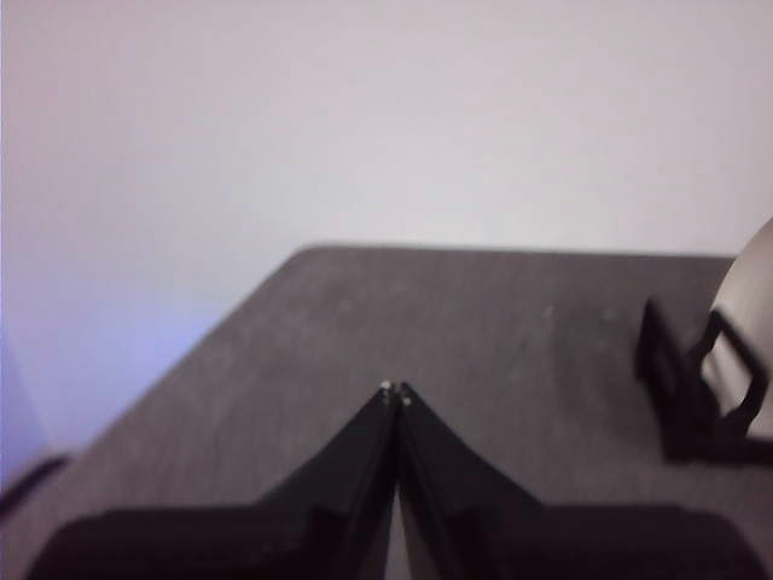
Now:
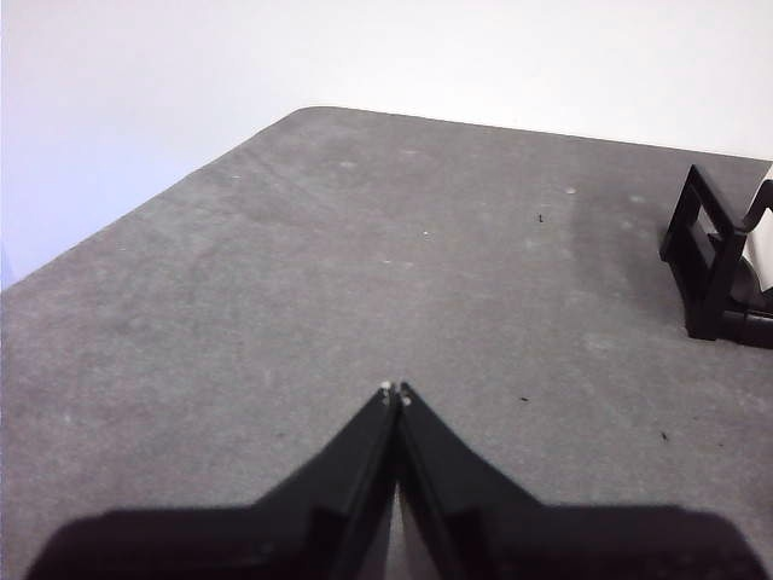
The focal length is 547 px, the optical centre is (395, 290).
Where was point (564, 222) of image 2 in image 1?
[545, 348]
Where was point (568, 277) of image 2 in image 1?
[552, 408]
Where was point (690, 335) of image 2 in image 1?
[665, 461]
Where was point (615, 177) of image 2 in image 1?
[588, 293]
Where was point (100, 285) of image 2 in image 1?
[135, 464]
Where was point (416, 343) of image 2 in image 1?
hidden
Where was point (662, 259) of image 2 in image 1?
[636, 380]
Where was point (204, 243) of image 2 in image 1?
[223, 408]
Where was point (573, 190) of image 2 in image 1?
[551, 311]
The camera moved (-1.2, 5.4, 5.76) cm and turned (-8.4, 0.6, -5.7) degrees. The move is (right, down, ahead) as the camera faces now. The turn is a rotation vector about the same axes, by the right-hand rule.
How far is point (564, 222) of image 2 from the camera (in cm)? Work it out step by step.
In image 1: (545, 348)
Lens distortion: small
With the camera's turn undone = (545, 348) rotated by (8.4, -0.6, 5.7) degrees = (535, 282)
Shift in y = 282 - 222 = 60 px
Pixels from centre = 282 - 290 = -8 px
Depth = (focal length * move down - pixels from centre * move ahead) / shift = (547 * 5.4 - (-8) * 5.76) / 60 = (2953.8 - (-46.08)) / 60 = 2999.88 / 60 = 50.0 cm
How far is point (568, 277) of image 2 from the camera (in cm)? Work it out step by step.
In image 1: (552, 408)
Lens distortion: small
With the camera's turn undone = (552, 408) rotated by (8.4, -0.6, 5.7) degrees = (534, 340)
Shift in y = 340 - 277 = 63 px
Pixels from centre = 340 - 290 = 50 px
Depth = (focal length * move down - pixels from centre * move ahead) / shift = (547 * 5.4 - 50 * 5.76) / 63 = (2953.8 - 288) / 63 = 2665.8 / 63 = 42.3 cm
